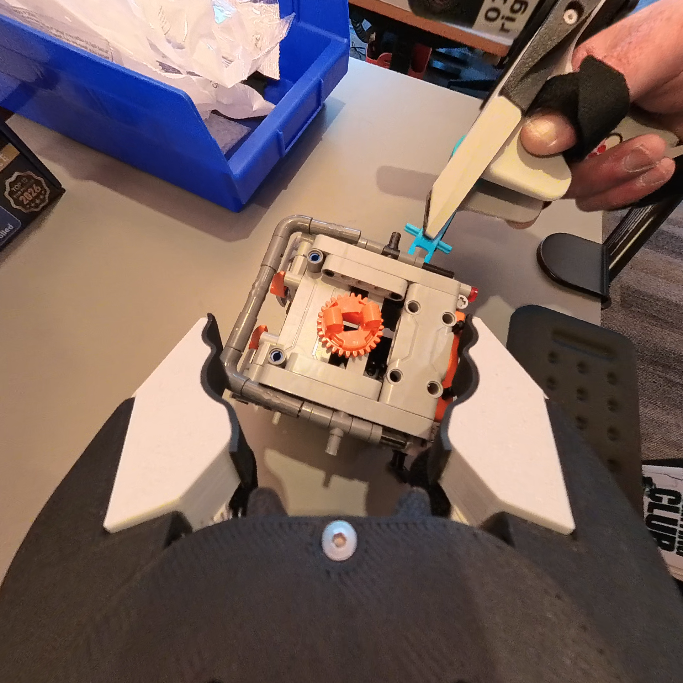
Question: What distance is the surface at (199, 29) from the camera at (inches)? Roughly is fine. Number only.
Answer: 7

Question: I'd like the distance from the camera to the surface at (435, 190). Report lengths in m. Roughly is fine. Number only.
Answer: 0.15

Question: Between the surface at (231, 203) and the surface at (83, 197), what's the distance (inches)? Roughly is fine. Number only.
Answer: 5

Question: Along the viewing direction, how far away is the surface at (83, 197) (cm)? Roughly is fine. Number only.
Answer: 25

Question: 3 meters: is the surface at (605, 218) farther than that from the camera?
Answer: No.

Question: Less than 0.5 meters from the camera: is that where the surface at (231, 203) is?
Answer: Yes.

